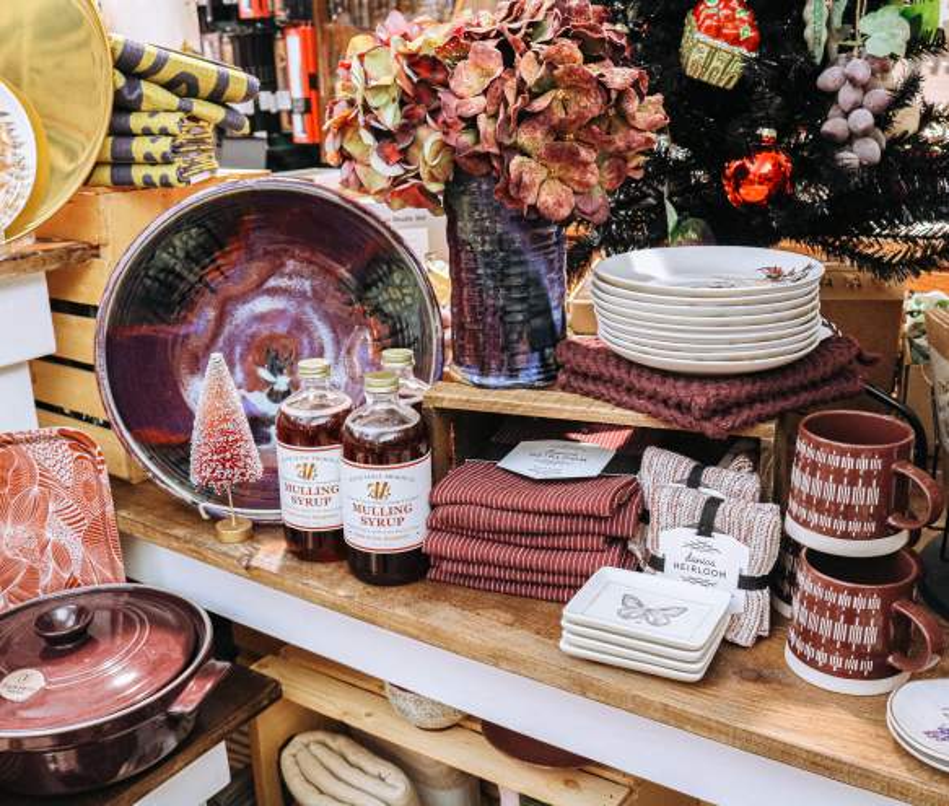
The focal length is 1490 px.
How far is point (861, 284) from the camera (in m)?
1.460
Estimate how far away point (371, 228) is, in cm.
138.7
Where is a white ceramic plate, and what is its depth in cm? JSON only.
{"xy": [702, 319], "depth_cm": 115.6}
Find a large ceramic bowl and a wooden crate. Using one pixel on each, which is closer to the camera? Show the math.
Large ceramic bowl: pixel (253, 318), depth ~ 141.5 cm
Wooden crate: pixel (490, 407), depth ~ 127.0 cm
Depths: 127.0 < 141.5
Closer to the camera: wooden crate
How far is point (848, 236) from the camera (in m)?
1.297
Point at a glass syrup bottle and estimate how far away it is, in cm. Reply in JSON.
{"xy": [386, 486], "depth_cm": 122.8}
